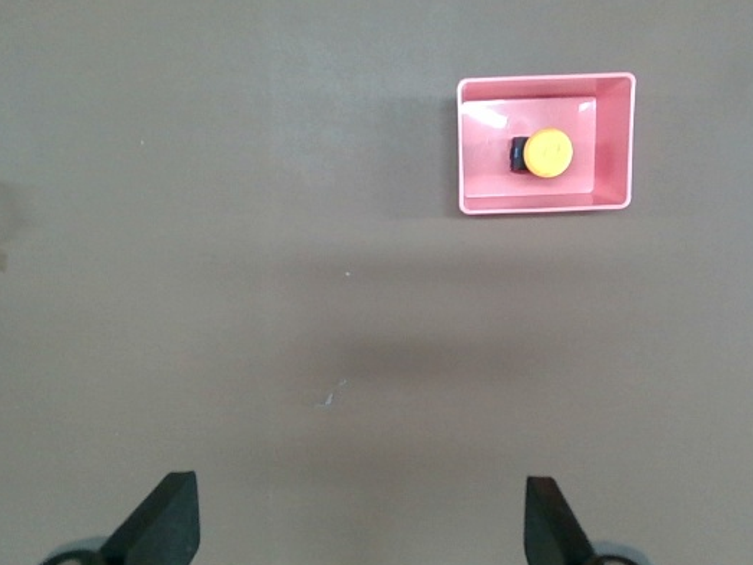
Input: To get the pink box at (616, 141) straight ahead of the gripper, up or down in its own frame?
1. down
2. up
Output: 2.
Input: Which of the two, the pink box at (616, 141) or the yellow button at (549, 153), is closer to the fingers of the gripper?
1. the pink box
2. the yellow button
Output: 2.
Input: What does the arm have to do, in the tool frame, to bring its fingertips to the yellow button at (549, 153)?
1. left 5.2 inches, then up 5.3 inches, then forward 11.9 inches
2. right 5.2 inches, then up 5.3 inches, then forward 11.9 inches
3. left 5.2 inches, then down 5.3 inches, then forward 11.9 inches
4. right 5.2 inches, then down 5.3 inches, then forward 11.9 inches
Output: 2.
